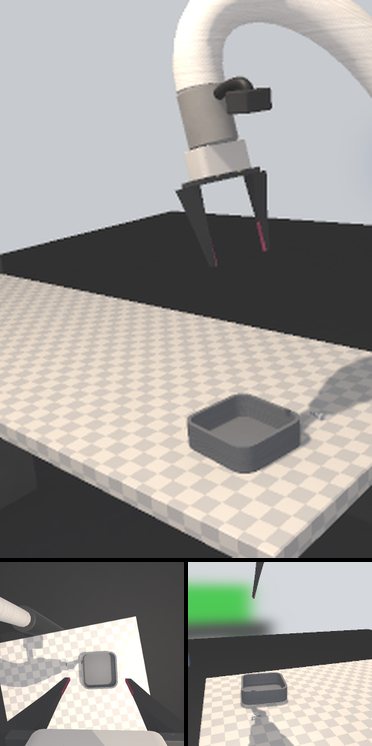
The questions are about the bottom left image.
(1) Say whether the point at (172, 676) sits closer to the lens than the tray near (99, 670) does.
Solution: no
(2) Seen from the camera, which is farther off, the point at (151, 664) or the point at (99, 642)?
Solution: the point at (151, 664)
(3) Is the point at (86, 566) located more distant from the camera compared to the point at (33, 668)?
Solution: yes
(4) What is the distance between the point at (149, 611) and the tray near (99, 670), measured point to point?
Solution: 37.5 inches
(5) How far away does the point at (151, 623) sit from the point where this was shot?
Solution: 42.6 inches
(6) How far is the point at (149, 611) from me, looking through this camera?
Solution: 42.7 inches
